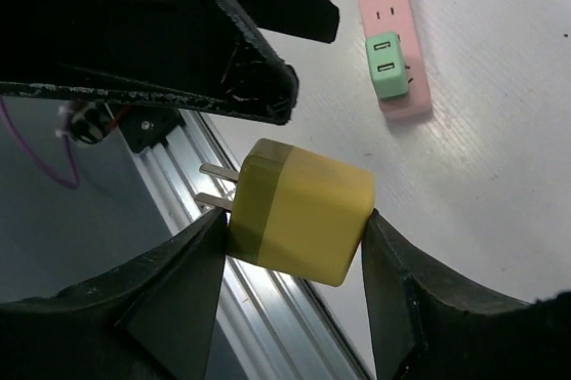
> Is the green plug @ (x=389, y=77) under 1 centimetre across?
no
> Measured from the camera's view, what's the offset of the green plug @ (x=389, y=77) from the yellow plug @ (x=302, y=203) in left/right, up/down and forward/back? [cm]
6 centimetres right, 8 centimetres up and 17 centimetres forward
